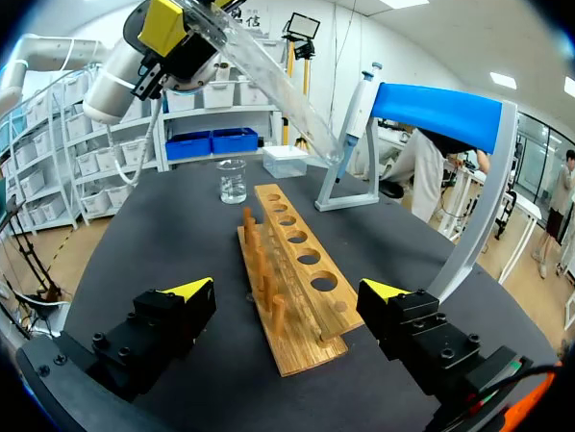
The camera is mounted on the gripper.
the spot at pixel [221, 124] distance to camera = 206 cm
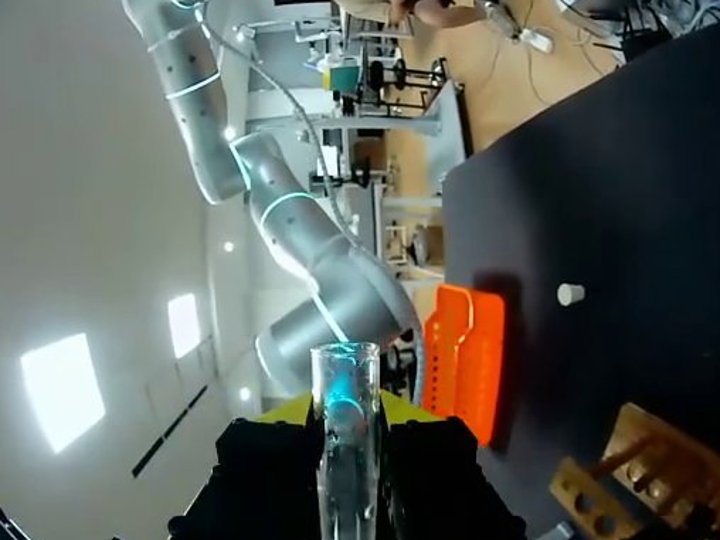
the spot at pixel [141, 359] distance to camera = 193 cm
